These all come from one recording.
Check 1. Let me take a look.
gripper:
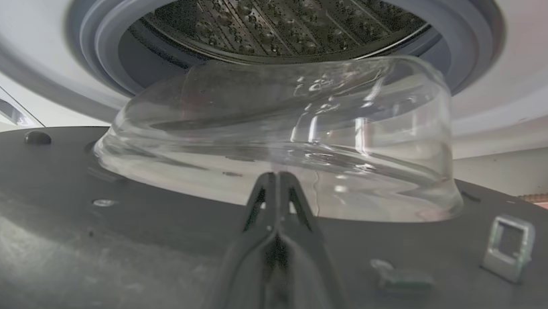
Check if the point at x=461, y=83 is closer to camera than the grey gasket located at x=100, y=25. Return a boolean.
false

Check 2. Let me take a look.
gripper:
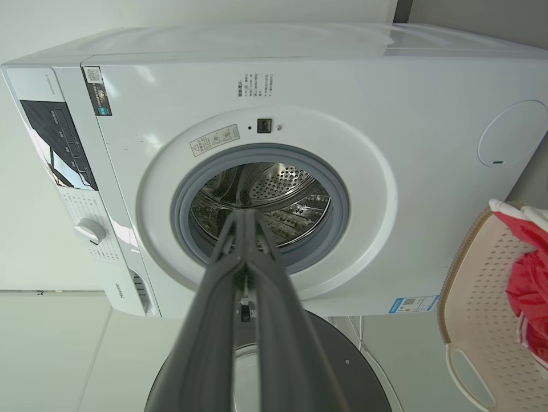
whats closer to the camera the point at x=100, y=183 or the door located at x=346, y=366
Out of the point at x=100, y=183 and the door located at x=346, y=366, closest to the camera is the point at x=100, y=183.

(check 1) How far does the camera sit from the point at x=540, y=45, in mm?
In camera coordinates, the point at x=540, y=45 has a depth of 222 millimetres.

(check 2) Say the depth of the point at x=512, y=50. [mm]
The camera is separated from the point at x=512, y=50 by 441 millimetres.

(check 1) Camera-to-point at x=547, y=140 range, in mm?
The image puts the point at x=547, y=140 at a depth of 413 millimetres.

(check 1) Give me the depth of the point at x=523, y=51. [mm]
The depth of the point at x=523, y=51 is 234 millimetres.

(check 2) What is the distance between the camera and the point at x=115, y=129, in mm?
In camera coordinates, the point at x=115, y=129 has a depth of 397 millimetres.

